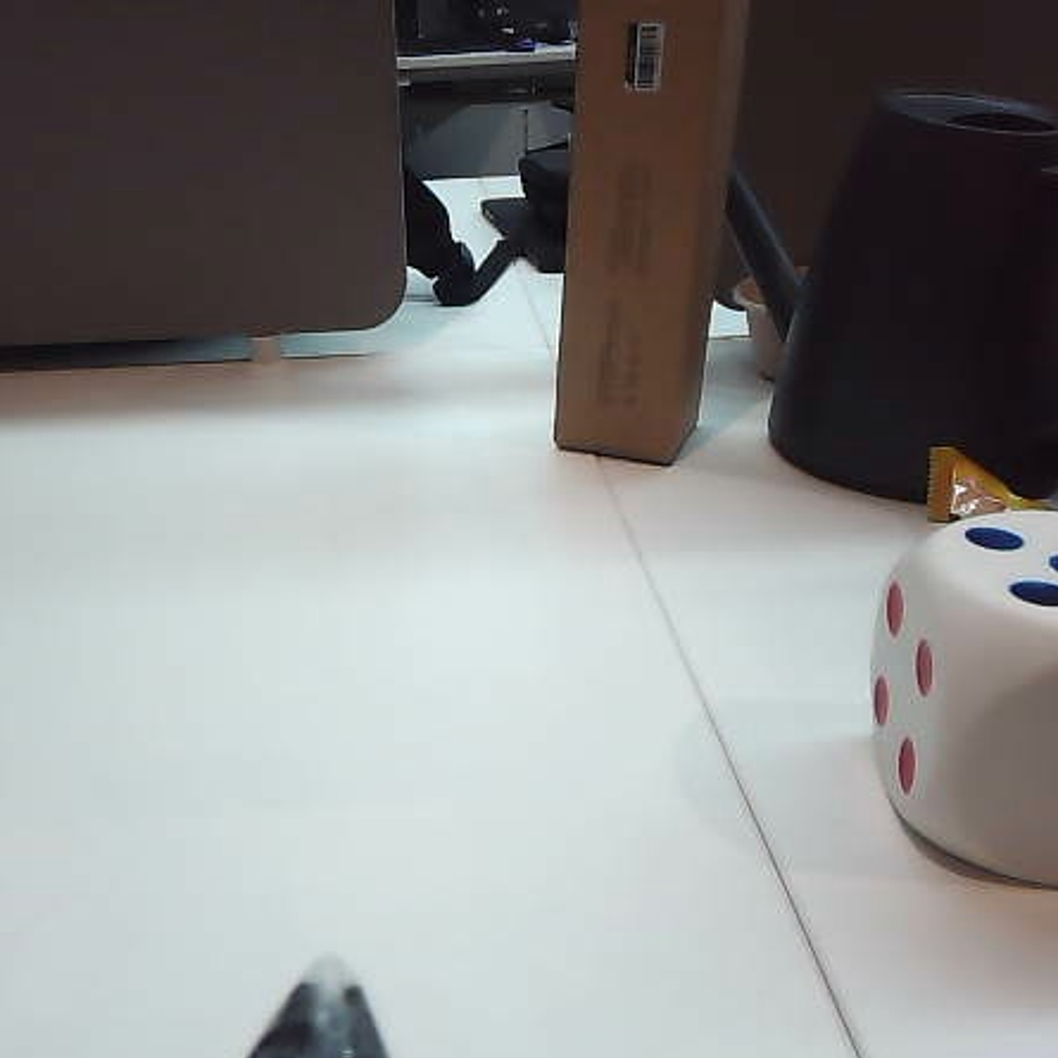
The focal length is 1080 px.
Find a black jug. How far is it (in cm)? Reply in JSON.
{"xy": [926, 286], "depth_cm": 51.0}
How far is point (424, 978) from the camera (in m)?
0.29
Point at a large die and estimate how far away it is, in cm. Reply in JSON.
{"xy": [1044, 690], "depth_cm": 27.9}
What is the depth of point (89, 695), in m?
0.41
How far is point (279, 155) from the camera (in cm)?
69.8
